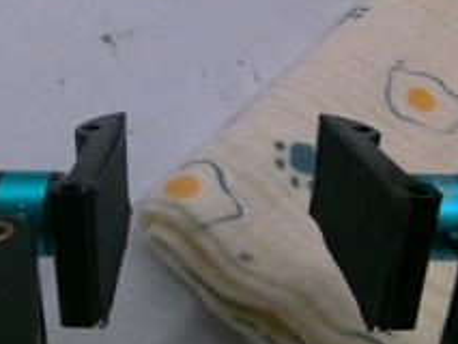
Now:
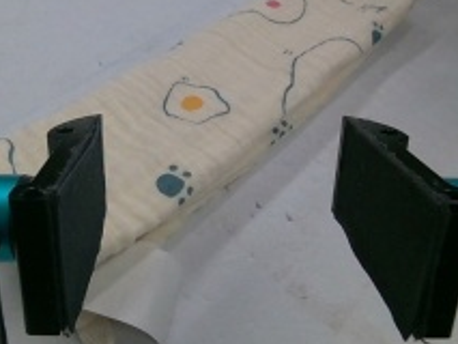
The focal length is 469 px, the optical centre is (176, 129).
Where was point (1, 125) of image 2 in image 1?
out of view
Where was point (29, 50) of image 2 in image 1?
out of view
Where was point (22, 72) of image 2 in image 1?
out of view
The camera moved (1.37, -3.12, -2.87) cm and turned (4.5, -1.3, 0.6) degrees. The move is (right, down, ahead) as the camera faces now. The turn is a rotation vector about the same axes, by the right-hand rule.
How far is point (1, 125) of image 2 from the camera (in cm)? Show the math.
In image 1: out of view, so can't triangulate
Estimated depth ≈ 21.6 cm
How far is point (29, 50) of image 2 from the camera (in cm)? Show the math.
In image 1: out of view, so can't triangulate
Estimated depth ≈ 25.0 cm
